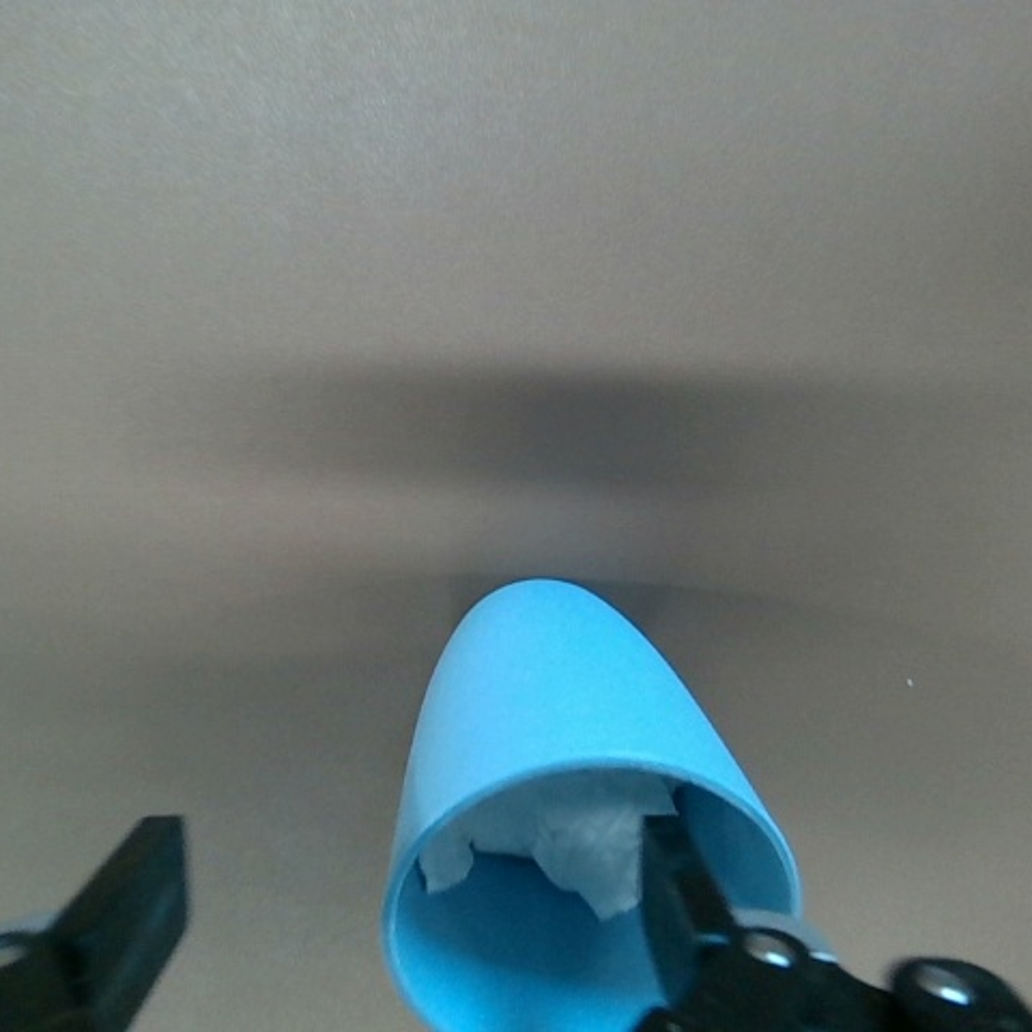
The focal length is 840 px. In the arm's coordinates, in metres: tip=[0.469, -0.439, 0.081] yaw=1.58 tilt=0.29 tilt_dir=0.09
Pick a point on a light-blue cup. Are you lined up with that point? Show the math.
Light-blue cup: pixel (549, 686)
Going straight down, the gripper lands at: (414, 840)
Error right in the image ≈ 0.028 m
Error up in the image ≈ 0.021 m
Image right, in the arm's axes = (cos(yaw), sin(yaw)) = (cos(1.58), sin(1.58)) = (-0.009, 1.000)
Image up, in the arm's axes = (-sin(yaw), cos(yaw)) = (-1.000, -0.009)
Move = error right × image right + error up × image up = 0.028 × (-0.009, 1.000) + 0.021 × (-1.000, -0.009) = (-0.021, 0.028) m
New position = tip + move = (0.469, -0.439) + (-0.021, 0.028) = (0.448, -0.411) m
Distance to move = √((-0.021)² + 0.028²) = 0.035 m
Lined up (within 0.02 m)? 0.035 ≥ 0.02, so no
